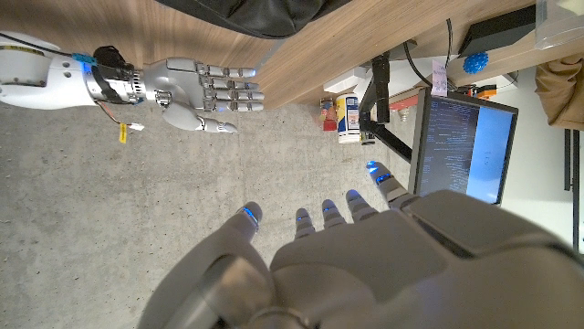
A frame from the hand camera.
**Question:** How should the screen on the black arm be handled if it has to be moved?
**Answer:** Hold it by the edges of its frame and avoid pressing on the display.

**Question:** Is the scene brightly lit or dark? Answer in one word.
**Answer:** Bright

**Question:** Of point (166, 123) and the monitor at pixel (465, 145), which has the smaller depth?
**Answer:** monitor at pixel (465, 145)

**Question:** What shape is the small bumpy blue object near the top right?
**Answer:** It is round like a ball, with a bumpy surface.

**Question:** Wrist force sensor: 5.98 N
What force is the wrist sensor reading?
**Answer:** The wrist force sensor reads 5.98 N.

